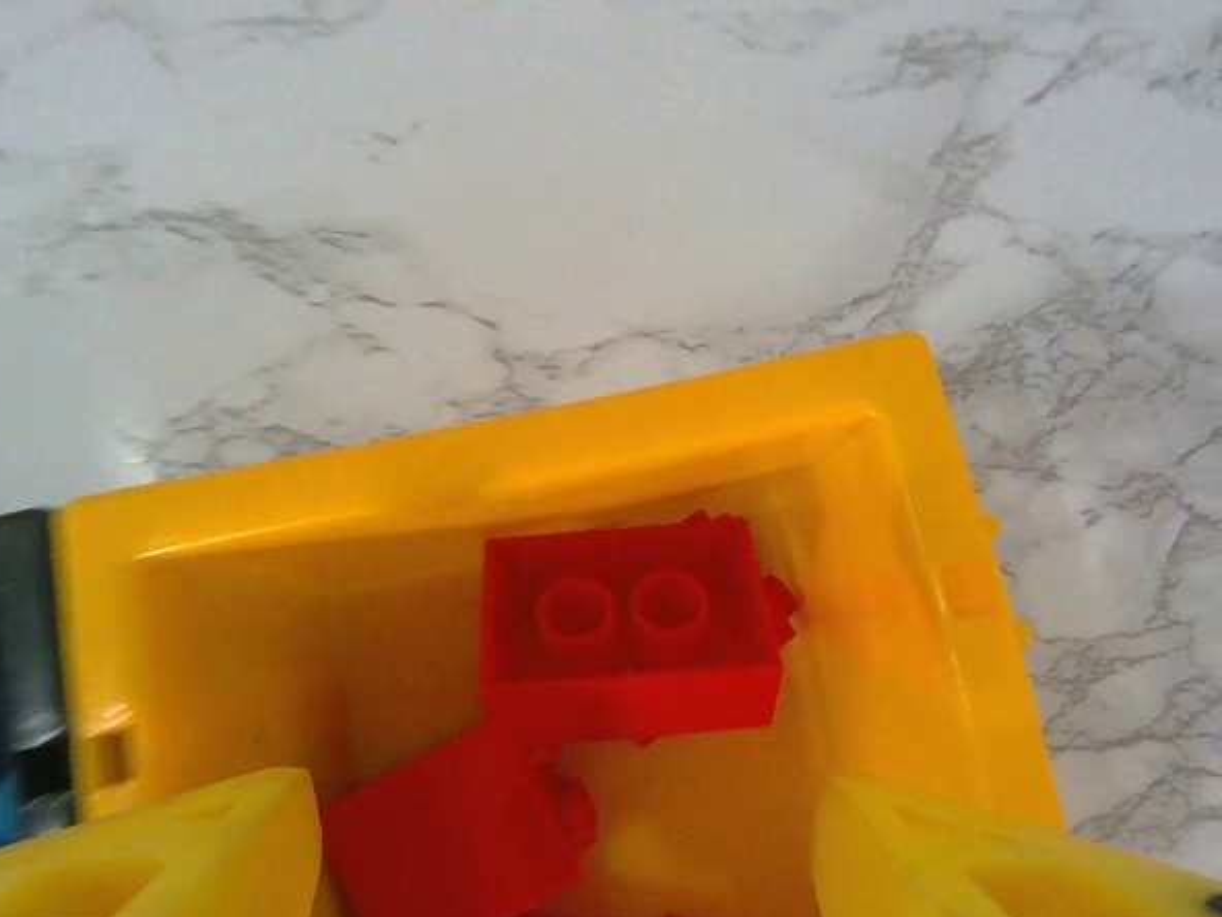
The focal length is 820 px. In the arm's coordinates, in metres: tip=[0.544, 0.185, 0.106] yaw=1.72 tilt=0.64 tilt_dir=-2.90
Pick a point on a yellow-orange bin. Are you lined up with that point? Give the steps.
Yellow-orange bin: pixel (502, 496)
Going straight down, the gripper lands at: (593, 752)
Error right in the image ≈ -0.009 m
Error up in the image ≈ 0.040 m
Image right, in the arm's axes = (cos(yaw), sin(yaw)) = (cos(1.72), sin(1.72)) = (-0.149, 0.989)
Image up, in the arm's axes = (-sin(yaw), cos(yaw)) = (-0.989, -0.149)
Move = error right * image right + error up * image up = -0.009 * (-0.149, 0.989) + 0.040 * (-0.989, -0.149) = (-0.038, -0.015) m
New position = tip + move = (0.544, 0.185) + (-0.038, -0.015) = (0.506, 0.170) m
Distance to move = sqrt((-0.038)^2 + (-0.015)^2) = 0.041 m
Lined up (within 0.02 m)? 0.041 >= 0.02, so no
